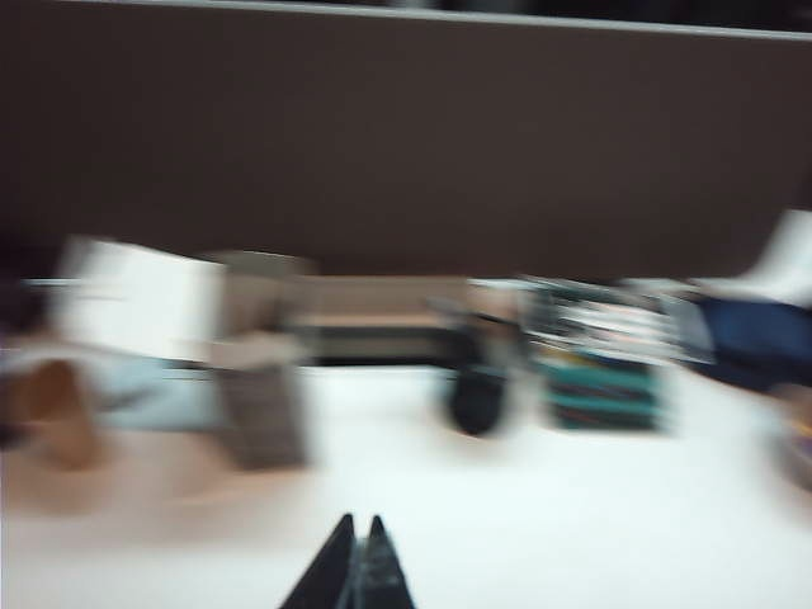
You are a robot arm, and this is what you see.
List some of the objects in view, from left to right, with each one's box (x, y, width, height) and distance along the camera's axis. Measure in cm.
1. white paper: [55, 241, 170, 121]; 47.5 cm
2. dark blue cloth: [694, 298, 118, 94]; 67.1 cm

